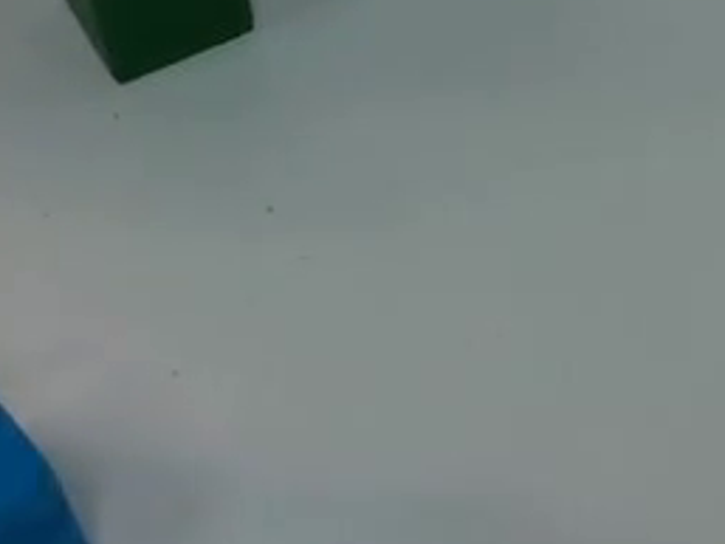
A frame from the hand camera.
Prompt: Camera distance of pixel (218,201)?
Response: roughly 521 mm

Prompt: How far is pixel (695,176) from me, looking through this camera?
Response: roughly 512 mm

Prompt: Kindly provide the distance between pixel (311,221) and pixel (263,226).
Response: roughly 14 mm

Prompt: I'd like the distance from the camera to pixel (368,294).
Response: roughly 496 mm

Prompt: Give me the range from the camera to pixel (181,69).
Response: roughly 554 mm

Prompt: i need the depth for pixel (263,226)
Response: roughly 514 mm

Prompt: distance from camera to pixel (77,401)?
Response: roughly 483 mm

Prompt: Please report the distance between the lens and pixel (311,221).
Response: roughly 514 mm

